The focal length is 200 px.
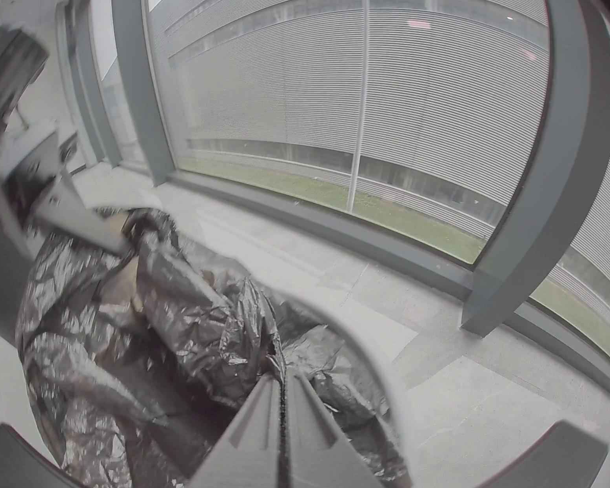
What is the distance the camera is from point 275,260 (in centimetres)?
50.7

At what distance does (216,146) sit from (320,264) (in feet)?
2.017

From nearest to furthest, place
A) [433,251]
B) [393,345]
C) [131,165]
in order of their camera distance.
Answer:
[393,345] → [433,251] → [131,165]

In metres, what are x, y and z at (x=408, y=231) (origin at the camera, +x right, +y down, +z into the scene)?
(0.266, -0.034, 0.499)

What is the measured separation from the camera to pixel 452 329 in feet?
1.180

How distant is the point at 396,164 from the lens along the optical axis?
43.8cm

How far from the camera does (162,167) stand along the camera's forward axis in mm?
912

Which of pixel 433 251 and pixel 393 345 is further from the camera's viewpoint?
pixel 433 251

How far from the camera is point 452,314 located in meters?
0.387

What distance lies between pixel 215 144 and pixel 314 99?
464 mm

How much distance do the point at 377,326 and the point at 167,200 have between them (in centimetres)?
94.5

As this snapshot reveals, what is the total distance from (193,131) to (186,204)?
1.083ft

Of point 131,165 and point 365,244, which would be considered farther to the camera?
point 131,165

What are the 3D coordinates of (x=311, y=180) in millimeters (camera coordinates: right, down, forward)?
(20, -186, 590)

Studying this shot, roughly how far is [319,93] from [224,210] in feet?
1.588

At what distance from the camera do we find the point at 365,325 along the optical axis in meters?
0.378

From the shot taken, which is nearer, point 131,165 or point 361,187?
point 361,187

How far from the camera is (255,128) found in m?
0.585

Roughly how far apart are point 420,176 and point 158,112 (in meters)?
1.155

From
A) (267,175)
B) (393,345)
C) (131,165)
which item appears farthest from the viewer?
(131,165)

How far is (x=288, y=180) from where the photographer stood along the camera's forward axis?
0.631 meters

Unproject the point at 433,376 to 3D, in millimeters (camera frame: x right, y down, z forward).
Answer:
(243, 232, 294)

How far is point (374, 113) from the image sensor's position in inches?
16.15
